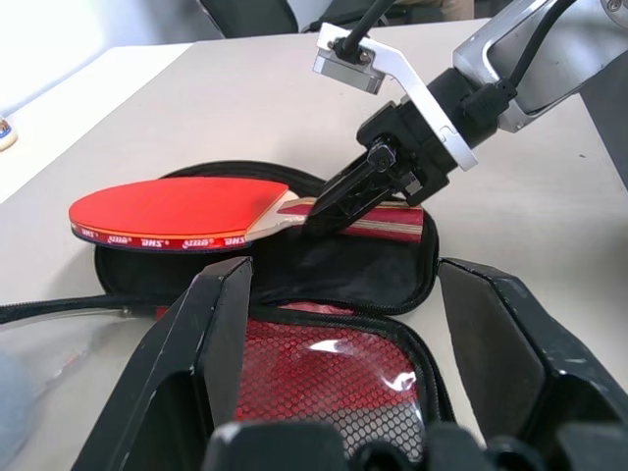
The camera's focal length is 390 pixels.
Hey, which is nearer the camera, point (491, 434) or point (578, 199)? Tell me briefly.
Closer: point (491, 434)
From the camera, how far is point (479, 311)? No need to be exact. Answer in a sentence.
It's about 80 mm away.
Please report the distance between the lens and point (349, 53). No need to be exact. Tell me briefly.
Roughly 196 mm from the viewpoint.
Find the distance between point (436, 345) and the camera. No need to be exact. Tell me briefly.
Estimated at 224 mm.
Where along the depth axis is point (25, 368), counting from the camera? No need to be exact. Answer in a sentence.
It's roughly 252 mm from the lens.
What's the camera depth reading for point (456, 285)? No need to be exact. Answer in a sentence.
The depth is 94 mm.
